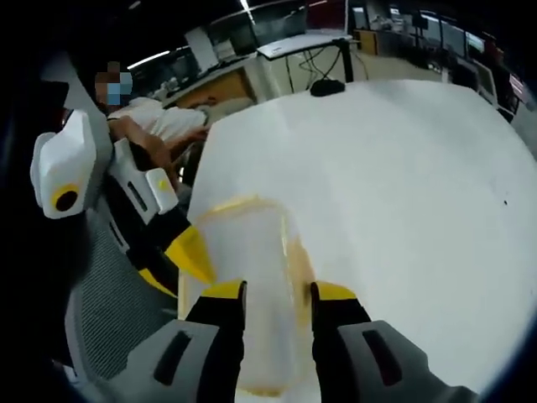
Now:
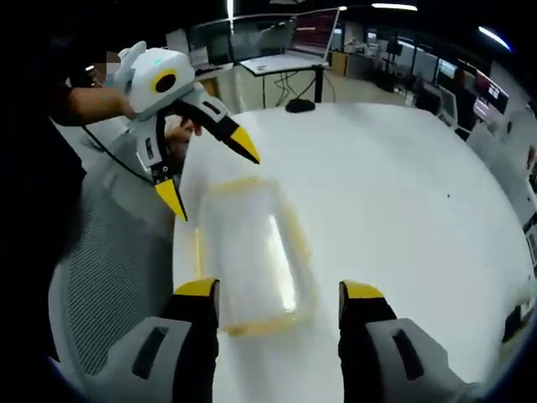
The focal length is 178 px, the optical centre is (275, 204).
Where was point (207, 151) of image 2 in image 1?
[225, 149]
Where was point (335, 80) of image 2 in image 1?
[366, 58]
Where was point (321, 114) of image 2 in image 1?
[352, 96]
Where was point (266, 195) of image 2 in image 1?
[283, 204]
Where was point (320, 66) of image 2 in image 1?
[342, 40]
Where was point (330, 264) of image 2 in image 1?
hidden
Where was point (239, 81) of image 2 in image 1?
[267, 68]
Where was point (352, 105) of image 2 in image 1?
[387, 82]
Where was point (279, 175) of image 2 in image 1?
[301, 176]
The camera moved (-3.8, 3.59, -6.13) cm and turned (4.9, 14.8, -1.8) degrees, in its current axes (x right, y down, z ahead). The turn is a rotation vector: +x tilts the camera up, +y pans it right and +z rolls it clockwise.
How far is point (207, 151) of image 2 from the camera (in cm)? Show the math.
Match in image 1: (225, 149)
Lens distortion: too large to triangulate
Depth: about 40.5 cm
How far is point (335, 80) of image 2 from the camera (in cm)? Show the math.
Match in image 1: (366, 58)
Lens distortion: too large to triangulate
Depth: about 318.4 cm
